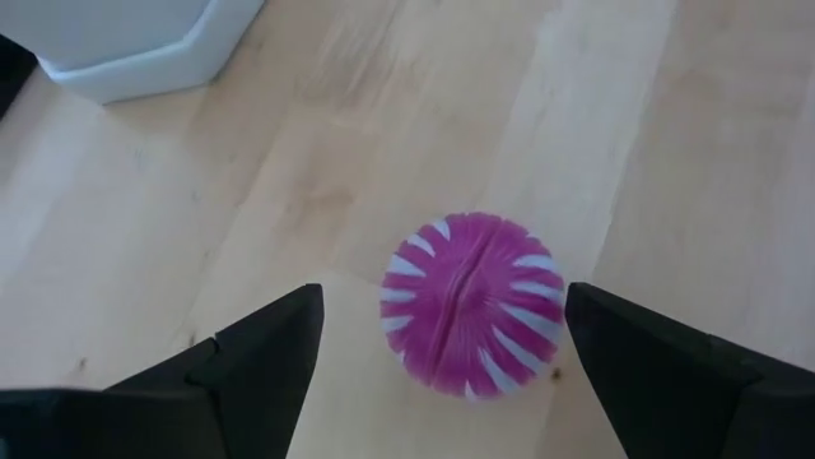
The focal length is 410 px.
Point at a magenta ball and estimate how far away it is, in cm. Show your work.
Pixel: (471, 297)
Opposite edges: (472, 213), (472, 399)
Size in pixels = 399 - 213 = 186 px
Actual size ~ 5.2 cm
Depth = focal length * actual size / size in pixels = 410 * 5.2 / 186 = 11.5 cm
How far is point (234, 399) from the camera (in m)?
0.06
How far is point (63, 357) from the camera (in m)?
0.17
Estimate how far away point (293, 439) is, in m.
0.14
